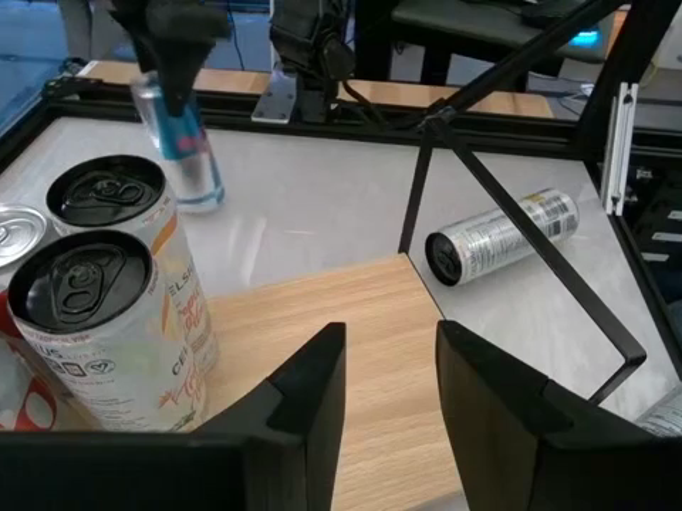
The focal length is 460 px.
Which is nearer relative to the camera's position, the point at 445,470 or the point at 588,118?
the point at 445,470

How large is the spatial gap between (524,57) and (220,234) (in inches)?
15.16

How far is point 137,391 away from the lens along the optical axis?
19.8 centimetres

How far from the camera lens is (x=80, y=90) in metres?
0.638

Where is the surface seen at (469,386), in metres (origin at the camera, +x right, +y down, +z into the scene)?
(0.023, 0.024, 0.082)

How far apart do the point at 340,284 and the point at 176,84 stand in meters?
0.218

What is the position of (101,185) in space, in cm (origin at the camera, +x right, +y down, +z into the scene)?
(-11.6, -3.4, 22.4)

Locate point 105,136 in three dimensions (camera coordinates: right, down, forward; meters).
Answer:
(-0.304, -0.153, 0.594)

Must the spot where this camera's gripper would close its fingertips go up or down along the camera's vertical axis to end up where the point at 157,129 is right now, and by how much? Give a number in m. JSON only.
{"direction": "up", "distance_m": 0.136}

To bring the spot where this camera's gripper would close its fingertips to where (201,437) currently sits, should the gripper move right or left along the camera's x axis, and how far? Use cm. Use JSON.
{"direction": "left", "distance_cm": 2.2}

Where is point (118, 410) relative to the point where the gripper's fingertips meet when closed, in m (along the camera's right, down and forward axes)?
(-0.109, 0.049, 0.093)

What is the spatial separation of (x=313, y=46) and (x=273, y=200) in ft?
0.583

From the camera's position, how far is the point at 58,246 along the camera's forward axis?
0.193 meters

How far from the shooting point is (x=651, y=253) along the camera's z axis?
2.215 feet

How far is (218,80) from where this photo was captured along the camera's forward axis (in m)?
0.679

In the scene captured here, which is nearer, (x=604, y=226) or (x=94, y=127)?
(x=604, y=226)

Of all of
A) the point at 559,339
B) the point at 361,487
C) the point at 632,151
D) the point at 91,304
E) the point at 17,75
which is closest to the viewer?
the point at 91,304

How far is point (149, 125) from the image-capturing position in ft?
1.384

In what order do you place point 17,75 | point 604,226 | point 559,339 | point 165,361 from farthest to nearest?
point 17,75 → point 604,226 → point 559,339 → point 165,361

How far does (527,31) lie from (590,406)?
2.572 feet

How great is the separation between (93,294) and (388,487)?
20.1cm

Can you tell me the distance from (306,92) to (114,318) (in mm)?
474

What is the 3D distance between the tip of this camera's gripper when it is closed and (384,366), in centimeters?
23.0

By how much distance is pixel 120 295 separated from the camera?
0.180 meters

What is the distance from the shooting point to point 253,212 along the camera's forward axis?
506 mm

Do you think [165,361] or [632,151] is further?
[632,151]

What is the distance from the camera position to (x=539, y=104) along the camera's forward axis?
67.6cm
